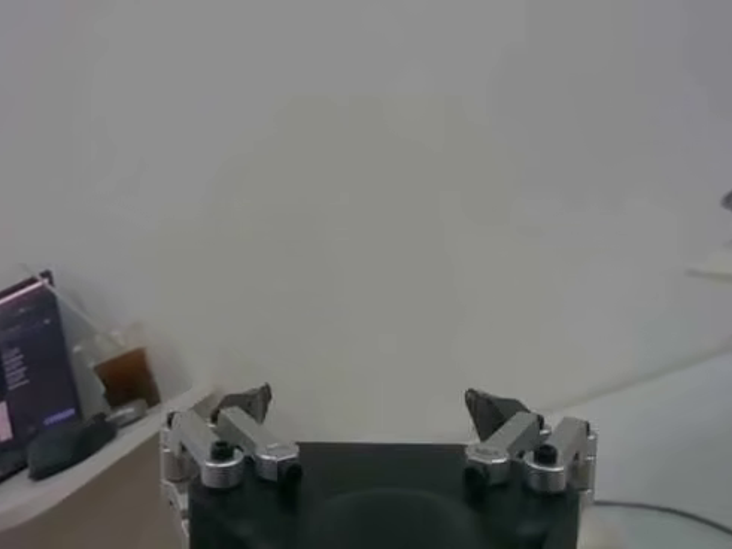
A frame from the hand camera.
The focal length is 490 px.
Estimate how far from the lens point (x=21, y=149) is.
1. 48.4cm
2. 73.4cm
2.

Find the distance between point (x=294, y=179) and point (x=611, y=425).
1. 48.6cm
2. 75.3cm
1.

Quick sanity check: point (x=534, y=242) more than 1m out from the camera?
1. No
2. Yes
1.

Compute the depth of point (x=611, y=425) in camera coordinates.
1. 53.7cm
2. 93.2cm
1.

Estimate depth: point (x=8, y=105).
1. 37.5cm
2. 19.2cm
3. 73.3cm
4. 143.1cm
3.

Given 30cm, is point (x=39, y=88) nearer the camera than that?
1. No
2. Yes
1.

